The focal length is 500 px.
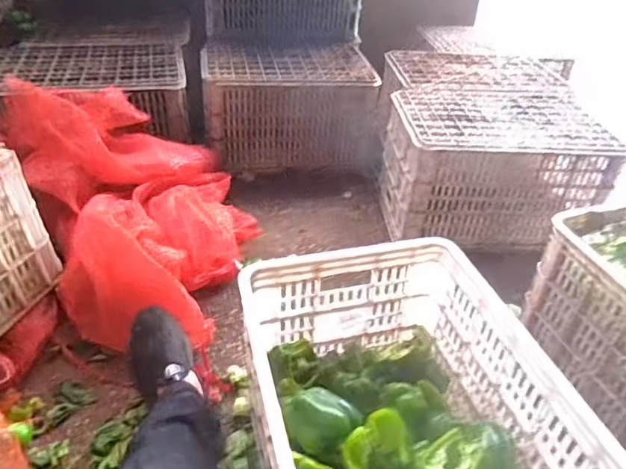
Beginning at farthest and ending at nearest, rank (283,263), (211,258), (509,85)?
(509,85)
(211,258)
(283,263)

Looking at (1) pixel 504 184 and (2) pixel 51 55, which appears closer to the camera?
(1) pixel 504 184

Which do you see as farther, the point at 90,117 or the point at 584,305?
the point at 90,117

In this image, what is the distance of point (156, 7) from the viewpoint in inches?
80.35

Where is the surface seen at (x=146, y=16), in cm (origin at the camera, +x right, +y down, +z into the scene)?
(-67.9, -88.9, 204.0)

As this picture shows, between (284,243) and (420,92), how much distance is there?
0.534 metres

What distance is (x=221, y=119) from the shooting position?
4.647 ft

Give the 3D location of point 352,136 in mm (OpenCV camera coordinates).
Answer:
(118, -290, 1483)

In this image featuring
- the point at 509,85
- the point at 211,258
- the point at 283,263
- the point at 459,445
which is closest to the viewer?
the point at 459,445

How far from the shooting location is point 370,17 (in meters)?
1.970

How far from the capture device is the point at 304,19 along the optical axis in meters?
1.629

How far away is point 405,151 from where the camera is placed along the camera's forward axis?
1188mm

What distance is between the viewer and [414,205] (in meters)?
1.155

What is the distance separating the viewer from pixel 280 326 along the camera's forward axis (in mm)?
818

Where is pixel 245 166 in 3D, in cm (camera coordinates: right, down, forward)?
(-20.3, -20.3, 150.3)

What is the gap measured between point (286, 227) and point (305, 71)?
0.488 m

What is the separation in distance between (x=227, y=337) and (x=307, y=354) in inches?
9.49

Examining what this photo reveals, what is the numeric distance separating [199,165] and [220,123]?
0.664 ft

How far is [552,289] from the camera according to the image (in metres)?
0.893

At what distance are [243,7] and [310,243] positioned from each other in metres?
0.861

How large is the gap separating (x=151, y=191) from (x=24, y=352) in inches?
17.02

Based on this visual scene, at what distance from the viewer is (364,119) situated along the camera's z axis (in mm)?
1456

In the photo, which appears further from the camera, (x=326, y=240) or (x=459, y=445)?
(x=326, y=240)
